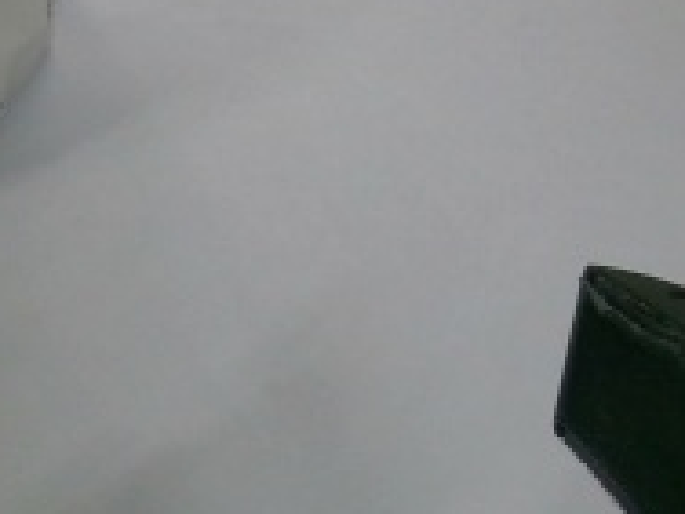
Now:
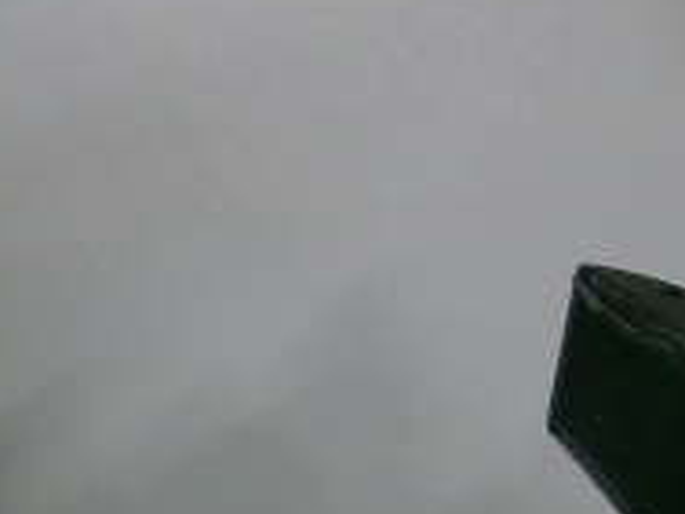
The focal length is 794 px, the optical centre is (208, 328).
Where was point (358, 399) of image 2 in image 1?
out of view
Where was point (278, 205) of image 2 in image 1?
[340, 378]
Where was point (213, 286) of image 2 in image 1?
[284, 464]
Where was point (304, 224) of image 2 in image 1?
[365, 395]
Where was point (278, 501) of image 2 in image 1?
out of view
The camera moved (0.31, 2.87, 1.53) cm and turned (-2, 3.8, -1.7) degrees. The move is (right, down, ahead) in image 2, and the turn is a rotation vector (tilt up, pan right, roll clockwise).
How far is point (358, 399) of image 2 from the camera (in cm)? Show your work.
In image 1: out of view, so can't triangulate
Depth ≈ 13.5 cm
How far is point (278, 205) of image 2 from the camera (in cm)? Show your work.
In image 1: (340, 378)
Lens distortion: small
Without the rotation = (340, 378) rotated by (2, -3.8, 1.7) degrees = (285, 353)
Shift in y = 353 - 205 = 148 px
Pixels from centre = 353 - 328 = 25 px
Depth = (focal length × move down - pixels from centre × move ahead) / shift = (794 × 2.87 - 25 × 1.53) / 148 = (2278.78 - 38.25) / 148 = 2240.53 / 148 = 15.1 cm
